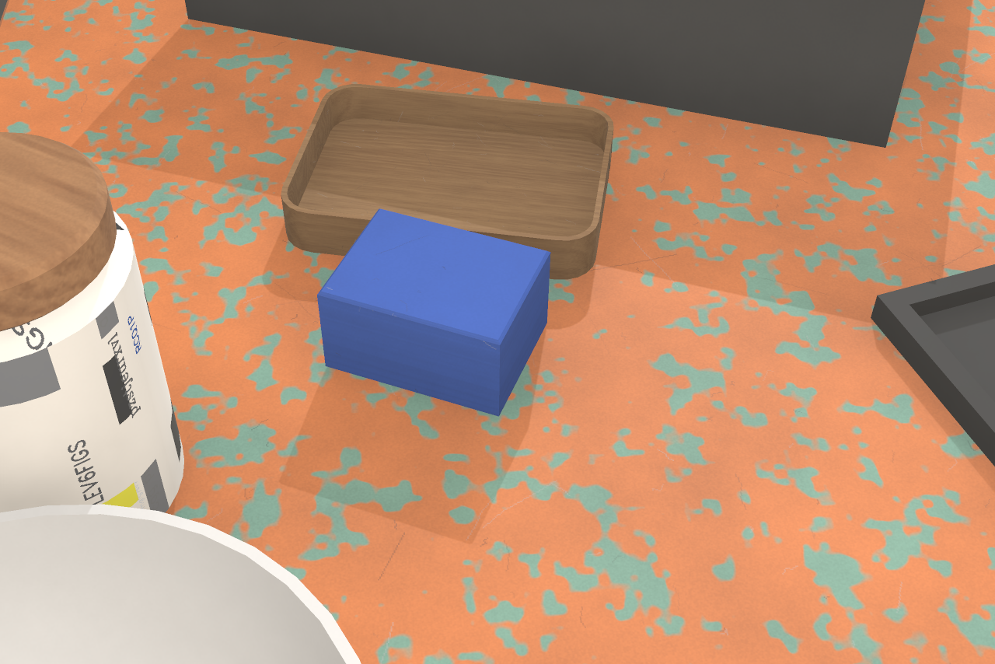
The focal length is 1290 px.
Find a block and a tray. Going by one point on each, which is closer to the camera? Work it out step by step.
Block: at (435, 310), depth ~ 38.4 cm
Tray: at (452, 170), depth ~ 48.3 cm
Depths: 38.4 < 48.3
Closer: block
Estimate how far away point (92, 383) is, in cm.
31.3
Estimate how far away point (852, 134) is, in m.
0.502
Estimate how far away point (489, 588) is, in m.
0.353
